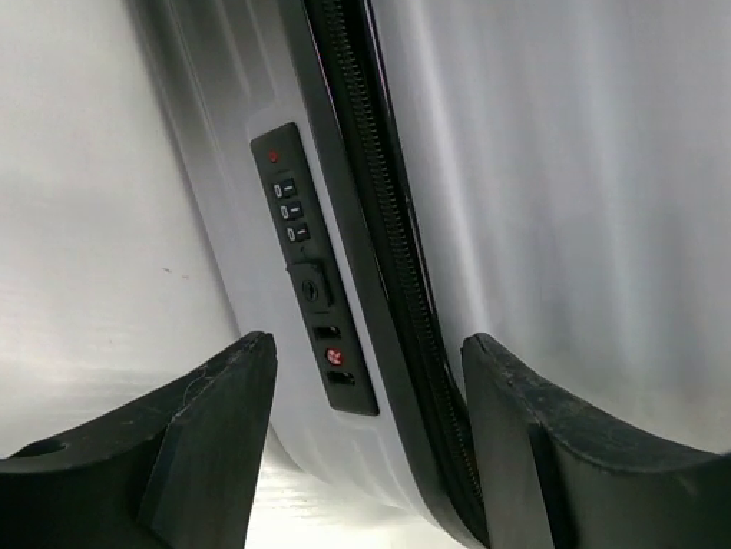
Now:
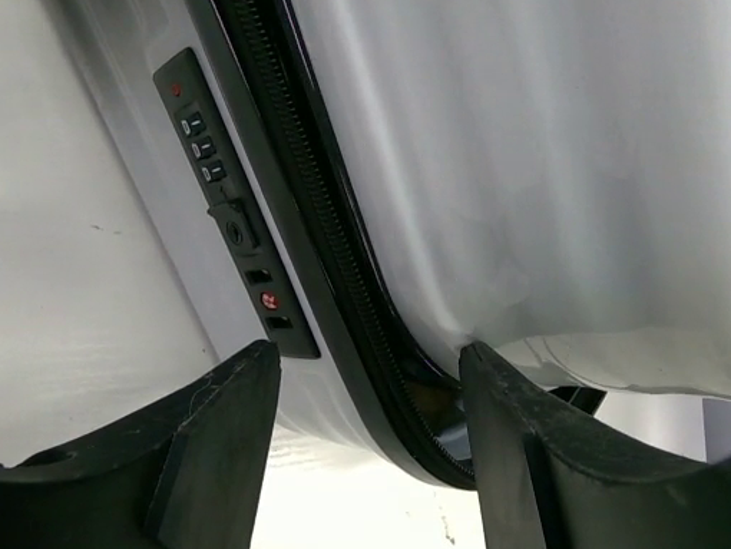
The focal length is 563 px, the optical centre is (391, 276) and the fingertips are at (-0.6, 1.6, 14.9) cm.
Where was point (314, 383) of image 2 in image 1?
[367, 438]
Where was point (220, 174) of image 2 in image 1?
[304, 235]
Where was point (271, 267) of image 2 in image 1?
[342, 325]
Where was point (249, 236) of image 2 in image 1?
[325, 294]
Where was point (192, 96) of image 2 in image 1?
[289, 165]
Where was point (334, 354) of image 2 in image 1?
[394, 408]
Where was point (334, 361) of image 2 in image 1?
[393, 416]
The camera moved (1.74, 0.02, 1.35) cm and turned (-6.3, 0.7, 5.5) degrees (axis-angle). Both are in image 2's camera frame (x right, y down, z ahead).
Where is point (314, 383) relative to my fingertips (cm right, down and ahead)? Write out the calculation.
In image 1: (367, 438)
Lens distortion: small
Without the rotation = (367, 438) rotated by (6.3, -0.7, -5.5) degrees = (373, 375)
Parallax in x = 373 - 314 = 59 px
Pixels from centre = 373 - 391 = -18 px
Depth = (focal length × move right - pixels from centre × move ahead) / parallax = (563 × 1.74 - (-18) × 1.35) / 59 = (979.62 - (-24.3)) / 59 = 1003.92 / 59 = 17.0 cm
Right of the camera = (x - centre x) × depth / focal length = (314 - 391) × 17.0 / 563 = -2.3 cm
Down from the camera = (y - centre y) × depth / focal length = (383 - 276) × 17.0 / 563 = 3.2 cm
Offset = (right, down, depth) - fingertips = (-2.3, 3.2, 17.0) - (-0.6, 1.6, 14.9) = (-1.7, 1.6, 2.1) cm
Would the fingertips close on that exact spot? no
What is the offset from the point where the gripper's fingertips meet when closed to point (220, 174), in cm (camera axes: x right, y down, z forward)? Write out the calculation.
In image 1: (304, 235)
Lens distortion: small
Without the rotation = (304, 235) rotated by (6.3, -0.7, -5.5) degrees = (289, 181)
Parallax in x = 289 - 220 = 69 px
Pixels from centre = 289 - 391 = -102 px
Depth = (focal length × move right - pixels from centre × move ahead) / parallax = (563 × 1.74 - (-102) × 1.35) / 69 = (979.62 - (-137.7)) / 69 = 1117.32 / 69 = 16.2 cm
Right of the camera = (x - centre x) × depth / focal length = (220 - 391) × 16.2 / 563 = -4.9 cm
Down from the camera = (y - centre y) × depth / focal length = (174 - 276) × 16.2 / 563 = -2.9 cm
Offset = (right, down, depth) - fingertips = (-4.9, -2.9, 16.2) - (-0.6, 1.6, 14.9) = (-4.3, -4.5, 1.3) cm
Would the fingertips close on that exact spot? no
